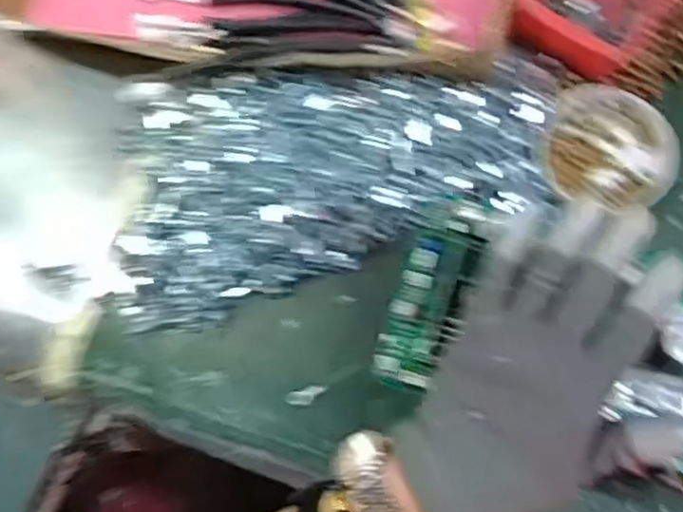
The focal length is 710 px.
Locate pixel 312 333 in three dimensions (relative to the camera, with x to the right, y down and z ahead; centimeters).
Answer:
(-2.2, 5.9, 53.5)

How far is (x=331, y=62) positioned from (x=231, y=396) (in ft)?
0.853

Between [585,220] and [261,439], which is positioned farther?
[261,439]

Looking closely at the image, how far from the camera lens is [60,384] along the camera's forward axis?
21.35 inches

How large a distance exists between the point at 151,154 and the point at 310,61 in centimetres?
14.2

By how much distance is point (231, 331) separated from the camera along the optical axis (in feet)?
1.754

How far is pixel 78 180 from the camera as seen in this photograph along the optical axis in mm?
664

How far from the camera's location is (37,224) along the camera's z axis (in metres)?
0.671

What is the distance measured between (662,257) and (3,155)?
1.863 ft

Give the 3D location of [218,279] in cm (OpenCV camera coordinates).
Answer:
(-9.1, 1.8, 53.2)

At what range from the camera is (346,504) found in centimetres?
35.1

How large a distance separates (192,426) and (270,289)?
119 mm

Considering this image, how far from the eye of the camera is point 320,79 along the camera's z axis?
532 millimetres

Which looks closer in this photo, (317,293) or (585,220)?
(585,220)

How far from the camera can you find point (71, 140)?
2.146 ft

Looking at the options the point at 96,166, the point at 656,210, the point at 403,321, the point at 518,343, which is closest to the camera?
the point at 518,343

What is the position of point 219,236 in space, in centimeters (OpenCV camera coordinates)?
(-9.0, -1.5, 52.9)

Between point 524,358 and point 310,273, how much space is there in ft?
0.764

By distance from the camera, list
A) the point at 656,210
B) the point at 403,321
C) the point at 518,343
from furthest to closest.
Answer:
the point at 656,210 → the point at 403,321 → the point at 518,343

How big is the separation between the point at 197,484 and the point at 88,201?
437 millimetres

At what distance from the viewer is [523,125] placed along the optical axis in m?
0.537

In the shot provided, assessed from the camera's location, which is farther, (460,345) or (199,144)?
(199,144)

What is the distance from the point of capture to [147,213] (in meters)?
0.548
